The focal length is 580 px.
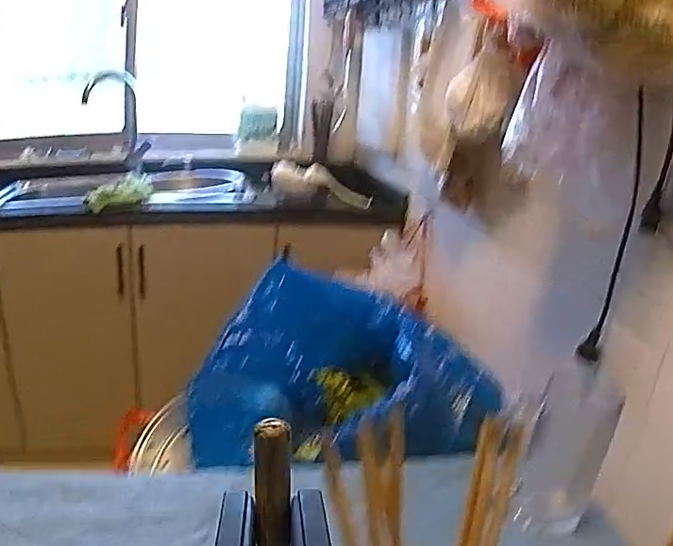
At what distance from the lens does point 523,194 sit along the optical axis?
0.972 m

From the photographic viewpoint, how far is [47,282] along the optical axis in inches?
53.38

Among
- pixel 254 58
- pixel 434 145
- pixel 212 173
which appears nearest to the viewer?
pixel 434 145

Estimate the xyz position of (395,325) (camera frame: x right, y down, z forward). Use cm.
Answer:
(8.6, 7.7, 85.1)

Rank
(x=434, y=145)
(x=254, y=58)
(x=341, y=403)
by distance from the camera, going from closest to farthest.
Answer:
1. (x=341, y=403)
2. (x=434, y=145)
3. (x=254, y=58)

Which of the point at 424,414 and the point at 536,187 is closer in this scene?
the point at 424,414

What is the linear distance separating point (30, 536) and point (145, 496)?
0.122 meters

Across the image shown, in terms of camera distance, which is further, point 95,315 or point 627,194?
point 95,315

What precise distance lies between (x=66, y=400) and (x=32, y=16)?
4.433 ft

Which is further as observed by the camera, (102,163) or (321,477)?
(102,163)

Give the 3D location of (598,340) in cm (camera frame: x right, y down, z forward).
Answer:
(37.2, 8.4, 75.7)

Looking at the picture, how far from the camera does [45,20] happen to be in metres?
1.733

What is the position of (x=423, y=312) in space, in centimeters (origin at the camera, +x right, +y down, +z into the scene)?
(21.0, 9.3, 139.4)

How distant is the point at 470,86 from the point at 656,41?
17.89 inches

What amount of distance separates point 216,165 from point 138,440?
116.4 centimetres

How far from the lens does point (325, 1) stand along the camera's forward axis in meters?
1.785

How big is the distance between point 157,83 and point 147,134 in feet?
0.604

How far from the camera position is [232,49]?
1897mm

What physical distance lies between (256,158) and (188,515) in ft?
5.204

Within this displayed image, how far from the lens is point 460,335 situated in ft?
3.951

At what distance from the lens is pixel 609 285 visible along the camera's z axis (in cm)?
73.9

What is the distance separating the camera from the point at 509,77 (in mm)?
882

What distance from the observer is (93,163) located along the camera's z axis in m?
1.780
